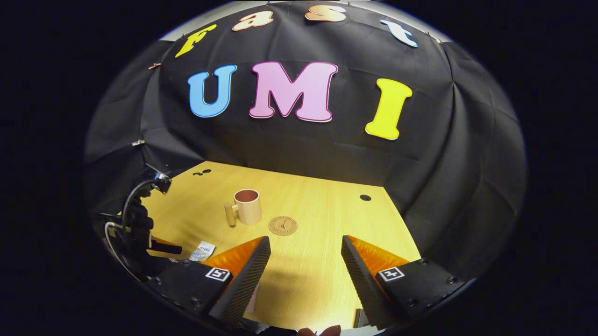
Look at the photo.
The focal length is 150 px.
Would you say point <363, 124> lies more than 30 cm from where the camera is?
yes
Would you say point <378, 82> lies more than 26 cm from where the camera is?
yes
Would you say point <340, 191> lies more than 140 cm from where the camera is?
no
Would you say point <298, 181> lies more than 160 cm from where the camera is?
no
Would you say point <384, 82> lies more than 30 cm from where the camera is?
yes
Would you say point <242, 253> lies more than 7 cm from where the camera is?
yes
